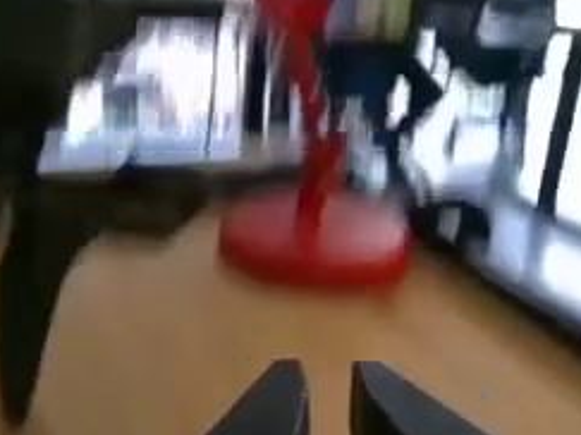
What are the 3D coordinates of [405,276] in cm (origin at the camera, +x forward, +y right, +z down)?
(58.5, 8.6, 4.5)

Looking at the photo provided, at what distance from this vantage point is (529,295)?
53.6 centimetres

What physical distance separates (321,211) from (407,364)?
17.9cm

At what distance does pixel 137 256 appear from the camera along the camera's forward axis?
1.888ft

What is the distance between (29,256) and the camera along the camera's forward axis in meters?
0.257

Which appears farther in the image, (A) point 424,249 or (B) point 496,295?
(A) point 424,249

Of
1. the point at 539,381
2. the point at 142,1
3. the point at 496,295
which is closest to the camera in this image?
the point at 142,1

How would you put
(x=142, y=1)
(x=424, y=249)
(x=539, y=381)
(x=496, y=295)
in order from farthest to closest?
(x=424, y=249), (x=496, y=295), (x=539, y=381), (x=142, y=1)

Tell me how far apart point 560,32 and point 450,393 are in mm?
2882

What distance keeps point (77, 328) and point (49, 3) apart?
282 mm

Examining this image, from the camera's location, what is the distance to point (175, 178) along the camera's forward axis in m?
0.287

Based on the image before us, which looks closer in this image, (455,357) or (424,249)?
(455,357)

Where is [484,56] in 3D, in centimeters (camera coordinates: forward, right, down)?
(358.8, 87.7, -72.9)

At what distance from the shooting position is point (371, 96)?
327.1 cm

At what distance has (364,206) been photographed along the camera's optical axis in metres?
0.643

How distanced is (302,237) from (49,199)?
1.072 ft

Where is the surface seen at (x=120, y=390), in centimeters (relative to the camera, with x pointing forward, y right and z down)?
(41.0, -9.1, 9.3)

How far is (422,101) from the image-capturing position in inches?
132.19

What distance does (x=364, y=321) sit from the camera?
1.670ft

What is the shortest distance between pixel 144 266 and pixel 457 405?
0.811 ft

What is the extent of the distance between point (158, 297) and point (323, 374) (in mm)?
134

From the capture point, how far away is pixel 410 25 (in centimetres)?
254.4
